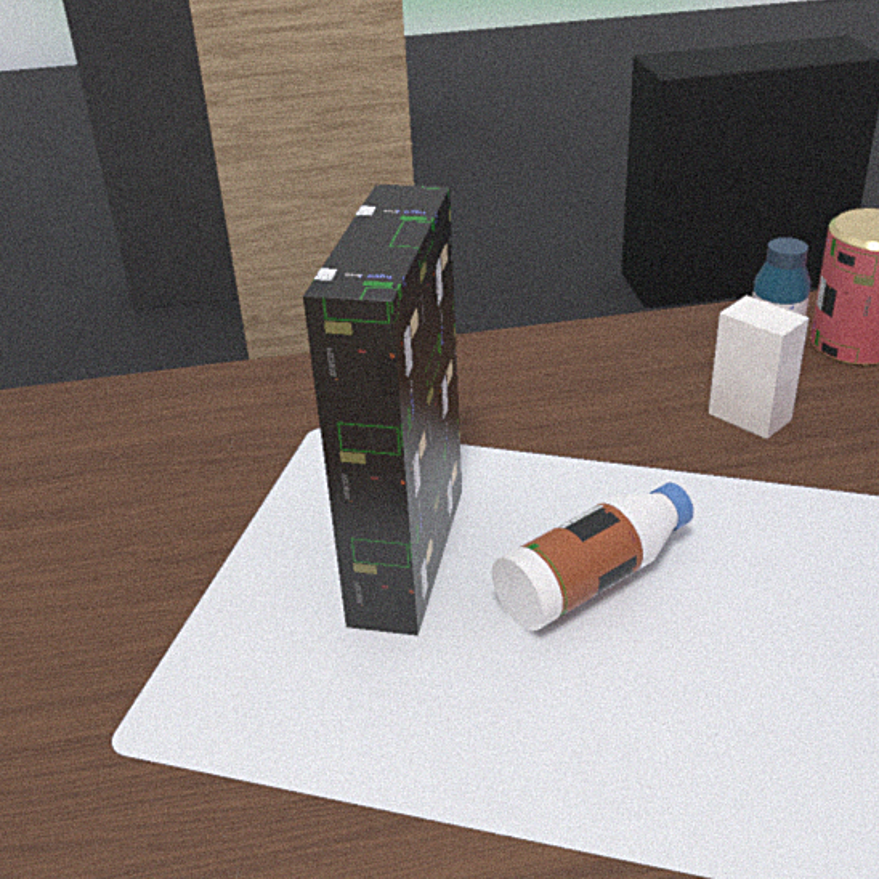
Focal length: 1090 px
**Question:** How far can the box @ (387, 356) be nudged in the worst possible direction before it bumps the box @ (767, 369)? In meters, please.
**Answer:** about 0.21 m

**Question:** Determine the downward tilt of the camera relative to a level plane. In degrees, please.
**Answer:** about 35 degrees

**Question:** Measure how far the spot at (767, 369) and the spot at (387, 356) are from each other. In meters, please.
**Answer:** about 0.35 m

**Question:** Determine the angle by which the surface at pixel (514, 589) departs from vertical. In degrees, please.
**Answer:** about 0 degrees

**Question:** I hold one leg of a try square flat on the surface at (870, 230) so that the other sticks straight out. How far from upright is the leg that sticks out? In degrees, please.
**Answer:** about 0 degrees

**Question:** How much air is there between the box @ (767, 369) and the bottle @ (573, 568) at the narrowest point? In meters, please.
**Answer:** about 0.13 m

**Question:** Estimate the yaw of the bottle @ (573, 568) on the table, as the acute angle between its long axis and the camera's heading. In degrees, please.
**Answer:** about 55 degrees

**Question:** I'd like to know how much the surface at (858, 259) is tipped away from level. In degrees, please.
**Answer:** about 90 degrees

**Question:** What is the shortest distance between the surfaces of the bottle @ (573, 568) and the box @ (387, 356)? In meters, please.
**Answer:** about 0.04 m

